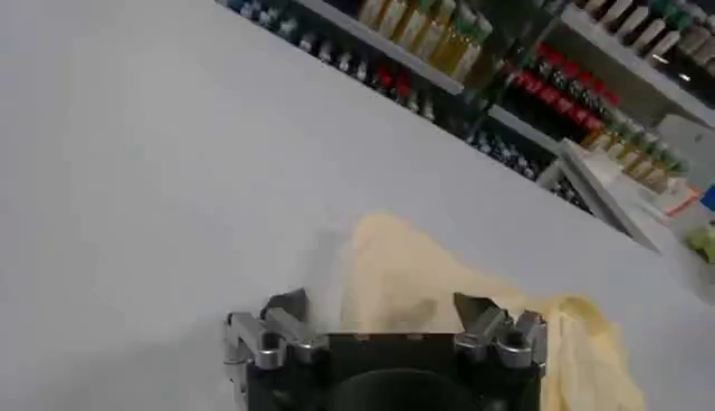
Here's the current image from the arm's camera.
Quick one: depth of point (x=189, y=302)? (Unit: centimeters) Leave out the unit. 18.8
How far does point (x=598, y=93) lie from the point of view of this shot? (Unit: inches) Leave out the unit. 51.8
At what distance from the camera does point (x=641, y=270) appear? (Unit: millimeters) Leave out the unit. 598
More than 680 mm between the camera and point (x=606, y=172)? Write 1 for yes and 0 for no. 1
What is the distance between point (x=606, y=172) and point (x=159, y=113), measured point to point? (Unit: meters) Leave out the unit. 1.214
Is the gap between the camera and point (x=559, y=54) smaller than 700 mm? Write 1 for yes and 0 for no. 0
